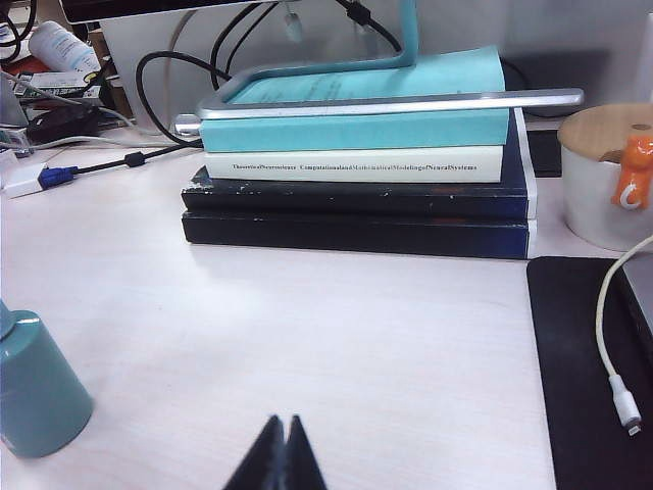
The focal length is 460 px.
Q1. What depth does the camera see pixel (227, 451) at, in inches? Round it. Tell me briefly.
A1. The distance between the lens and pixel (227, 451) is 10 in.

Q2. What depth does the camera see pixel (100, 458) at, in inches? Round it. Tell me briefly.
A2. The distance between the lens and pixel (100, 458) is 10 in.

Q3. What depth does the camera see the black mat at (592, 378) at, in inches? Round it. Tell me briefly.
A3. The distance between the lens and the black mat at (592, 378) is 10 in.

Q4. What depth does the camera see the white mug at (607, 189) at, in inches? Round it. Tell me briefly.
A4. The distance between the lens and the white mug at (607, 189) is 12 in.

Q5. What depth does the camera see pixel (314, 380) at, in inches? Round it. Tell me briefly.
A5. The distance between the lens and pixel (314, 380) is 11 in.

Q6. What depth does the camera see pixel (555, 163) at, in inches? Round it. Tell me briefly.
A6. The distance between the lens and pixel (555, 163) is 18 in.

